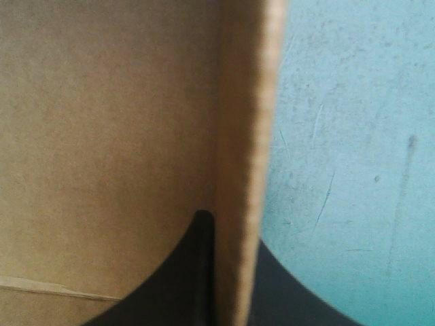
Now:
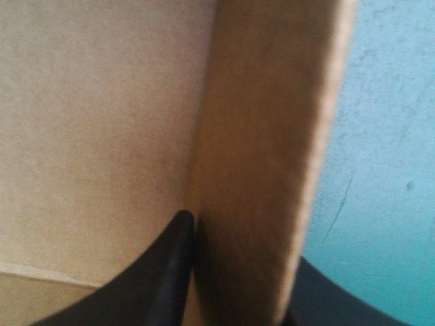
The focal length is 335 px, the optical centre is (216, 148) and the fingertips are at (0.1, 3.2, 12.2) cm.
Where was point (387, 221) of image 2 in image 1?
[362, 206]
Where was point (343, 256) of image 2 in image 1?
[331, 235]
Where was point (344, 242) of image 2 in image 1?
[331, 223]
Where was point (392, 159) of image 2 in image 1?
[362, 160]
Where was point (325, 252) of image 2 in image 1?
[317, 232]
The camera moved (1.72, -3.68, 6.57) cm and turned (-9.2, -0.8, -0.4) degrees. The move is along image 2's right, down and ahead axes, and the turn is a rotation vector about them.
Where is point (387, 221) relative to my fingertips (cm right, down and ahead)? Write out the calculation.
Same point in image 1: (362, 206)
Lens distortion: small
Without the rotation = (362, 206) rotated by (9.2, 0.8, 0.4) degrees = (365, 153)
Disparity in y = 153 - 221 = -68 px
Pixels from centre = 153 - 148 = 5 px
Depth = (focal length × move down - pixels from centre × move ahead) / disparity = (335 × (-3.68) - 5 × 6.57) / (-68) = (-1232.8 - 32.85) / (-68) = -1265.65 / (-68) = 18.6 cm
Right of the camera = (x - centre x) × depth / focal length = (387 - 216) × 18.6 / 335 = 9.5 cm
Down from the camera = (y - centre y) × depth / focal length = (221 - 148) × 18.6 / 335 = 4.1 cm
From the fingertips = (right, down, depth) - fingertips = (9.5, 4.1, 18.6) - (0.1, 3.2, 12.2) = (9.4, 0.9, 6.4) cm
Would closing now pinch that exact spot? no
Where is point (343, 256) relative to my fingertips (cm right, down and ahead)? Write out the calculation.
Same point in image 1: (331, 235)
Lens distortion: small
Without the rotation = (331, 235) rotated by (9.2, 0.8, 0.4) degrees = (333, 180)
Disparity in y = 180 - 256 = -76 px
Pixels from centre = 180 - 148 = 32 px
Depth = (focal length × move down - pixels from centre × move ahead) / disparity = (335 × (-3.68) - 32 × 6.57) / (-76) = (-1232.8 - 210.24) / (-76) = -1443.04 / (-76) = 19.0 cm
Right of the camera = (x - centre x) × depth / focal length = (343 - 216) × 19.0 / 335 = 7.2 cm
Down from the camera = (y - centre y) × depth / focal length = (256 - 148) × 19.0 / 335 = 6.1 cm
From the fingertips = (right, down, depth) - fingertips = (7.2, 6.1, 19.0) - (0.1, 3.2, 12.2) = (7.1, 2.9, 6.8) cm
Would closing now pinch that exact spot? no
